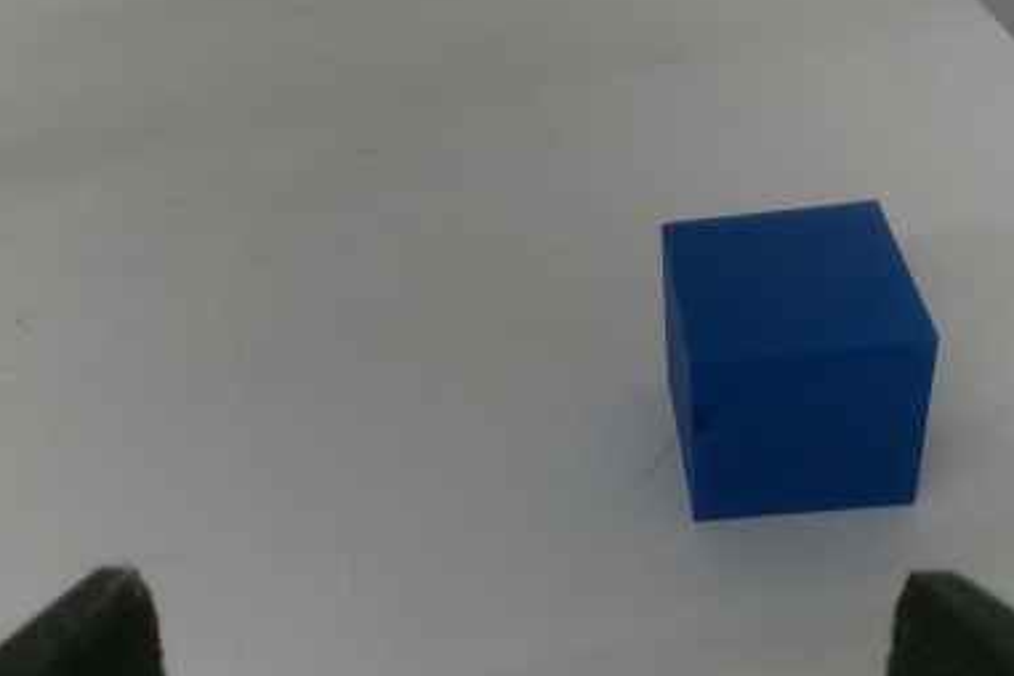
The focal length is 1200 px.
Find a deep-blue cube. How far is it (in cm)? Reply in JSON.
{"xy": [797, 357], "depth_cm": 24.8}
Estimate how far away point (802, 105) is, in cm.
41.7
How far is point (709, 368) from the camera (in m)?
0.251
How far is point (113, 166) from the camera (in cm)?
45.0
